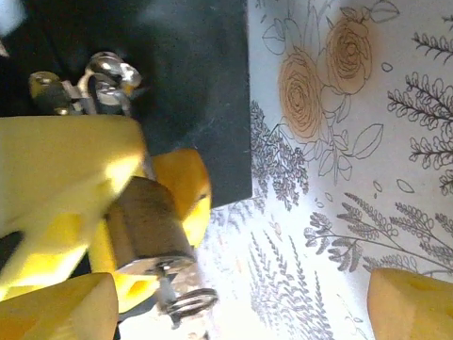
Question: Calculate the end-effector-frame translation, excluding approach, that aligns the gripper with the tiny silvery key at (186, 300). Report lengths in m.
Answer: Left: 0.015 m; down: 0.006 m.

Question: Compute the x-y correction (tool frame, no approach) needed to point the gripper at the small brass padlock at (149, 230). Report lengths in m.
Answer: Left: 0.025 m; up: 0.011 m.

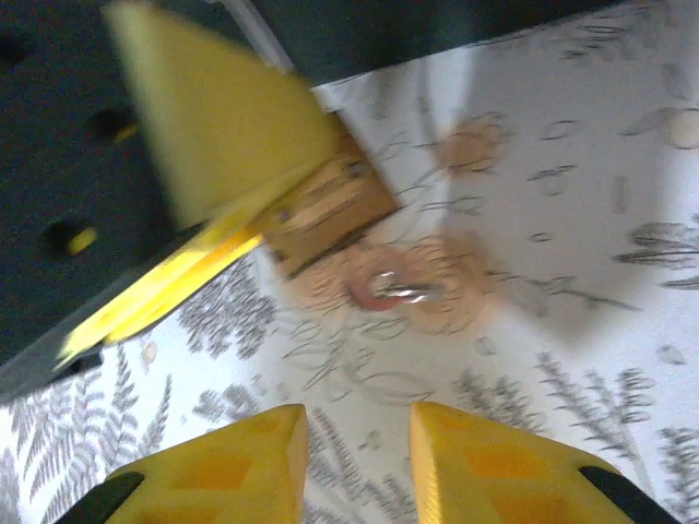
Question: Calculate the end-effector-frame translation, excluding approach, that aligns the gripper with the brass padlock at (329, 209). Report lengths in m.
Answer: Left: 0.006 m; up: 0.045 m.

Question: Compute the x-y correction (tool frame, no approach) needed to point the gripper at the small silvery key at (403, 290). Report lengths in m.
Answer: Right: 0.013 m; up: 0.013 m.

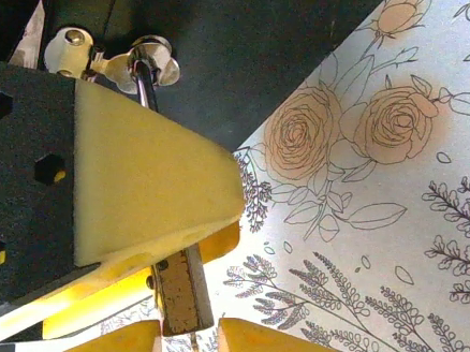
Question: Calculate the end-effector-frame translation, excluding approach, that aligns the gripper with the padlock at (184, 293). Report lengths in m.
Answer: Left: 0.001 m; up: 0.013 m.

